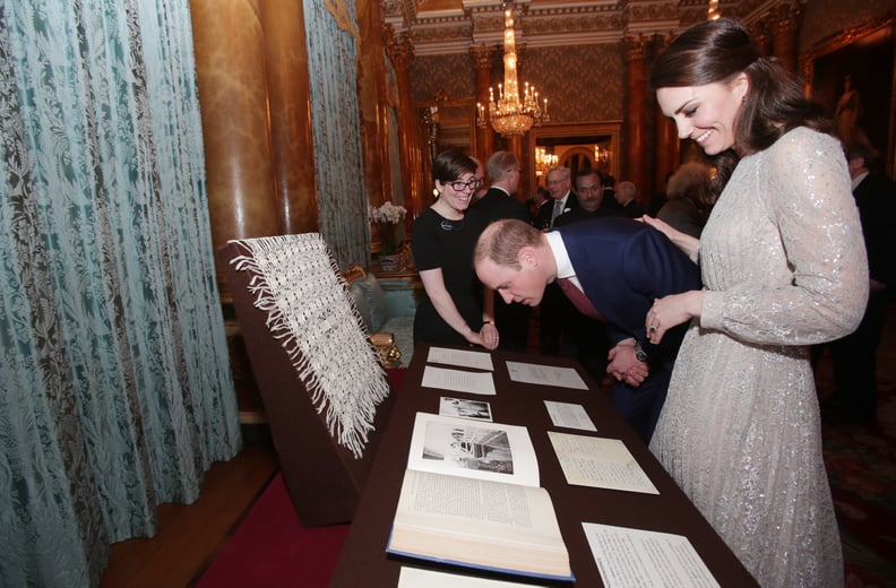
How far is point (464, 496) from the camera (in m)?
0.793
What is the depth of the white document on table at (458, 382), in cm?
148.1
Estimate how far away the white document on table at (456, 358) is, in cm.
173.4
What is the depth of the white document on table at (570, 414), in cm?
126.2
